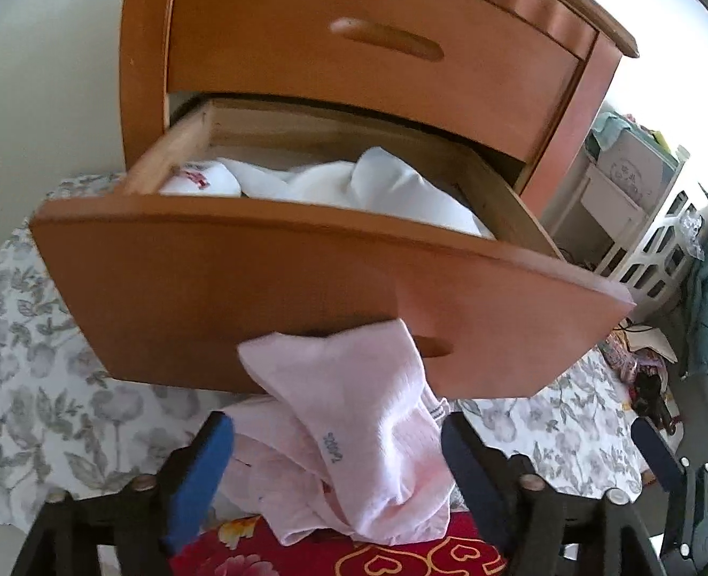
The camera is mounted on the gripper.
**In this photo, does the spot at pixel 321,77 lie less than 0.2 meters from the point the shot was taken from? (yes/no)**
No.

**Is it more than 0.1 meters from the camera to the spot at pixel 480,345? (yes/no)**
Yes.

**nearer the camera? the spot at pixel 420,473 or the spot at pixel 523,369**
The spot at pixel 420,473.

**Along the viewing direction, how far away is the spot at pixel 138,470 in m?**
0.239 meters.

**From the camera's point of view, which is nearer: the spot at pixel 195,403 or the spot at pixel 443,166?**
The spot at pixel 195,403.

**how far is it the spot at pixel 138,470 to the spot at pixel 443,166
Report lengths in m.**
0.524 meters.

**Measure how far the spot at pixel 195,403 and the spot at pixel 321,77 are from each other. Report lengths in m.**
0.347 meters.

